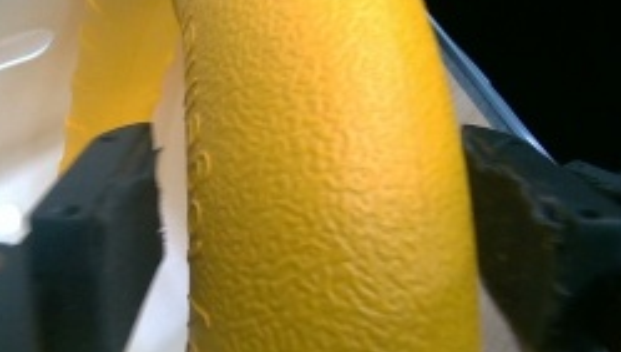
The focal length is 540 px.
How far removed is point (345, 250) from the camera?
2.72 inches

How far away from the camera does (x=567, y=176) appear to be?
89mm

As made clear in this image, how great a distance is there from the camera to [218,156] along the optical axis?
7.6 cm

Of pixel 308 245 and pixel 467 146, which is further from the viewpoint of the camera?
pixel 467 146

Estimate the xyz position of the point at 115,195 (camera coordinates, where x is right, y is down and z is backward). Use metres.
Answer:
(-0.029, 0.003, -0.077)

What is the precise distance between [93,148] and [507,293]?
0.073 metres

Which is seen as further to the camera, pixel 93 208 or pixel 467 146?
pixel 467 146

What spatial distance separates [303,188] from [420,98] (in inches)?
0.85

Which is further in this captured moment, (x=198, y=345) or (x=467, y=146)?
(x=467, y=146)

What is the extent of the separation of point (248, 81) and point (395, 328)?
0.039 meters

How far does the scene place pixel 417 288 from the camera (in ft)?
0.229

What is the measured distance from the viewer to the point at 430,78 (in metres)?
0.080

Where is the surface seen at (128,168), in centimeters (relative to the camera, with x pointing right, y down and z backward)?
(-2.9, -0.1, -8.5)

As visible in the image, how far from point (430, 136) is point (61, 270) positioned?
55 mm

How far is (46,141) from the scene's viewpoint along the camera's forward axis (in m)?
0.292

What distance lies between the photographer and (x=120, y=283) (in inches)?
3.16

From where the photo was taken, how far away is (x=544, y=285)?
81 mm
